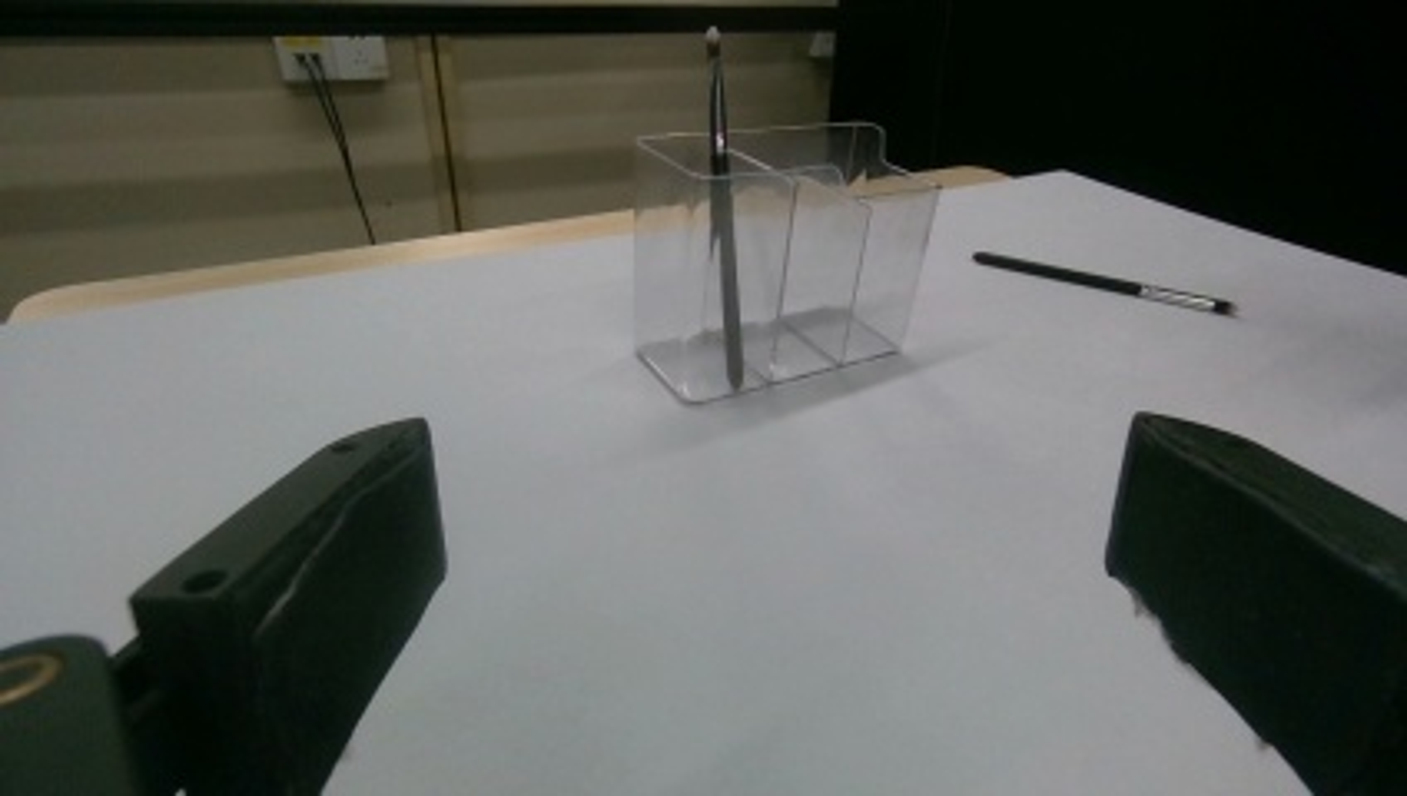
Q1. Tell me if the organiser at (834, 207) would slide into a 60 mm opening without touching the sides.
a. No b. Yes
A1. a. No

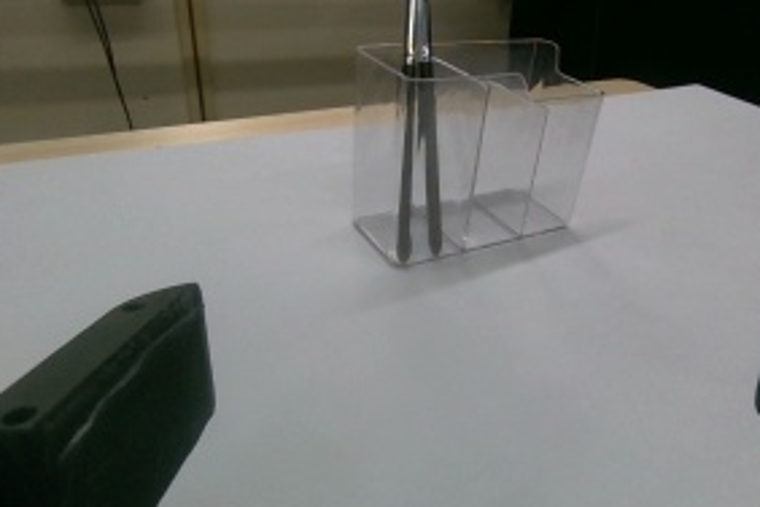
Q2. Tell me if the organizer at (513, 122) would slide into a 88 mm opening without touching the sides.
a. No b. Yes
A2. a. No

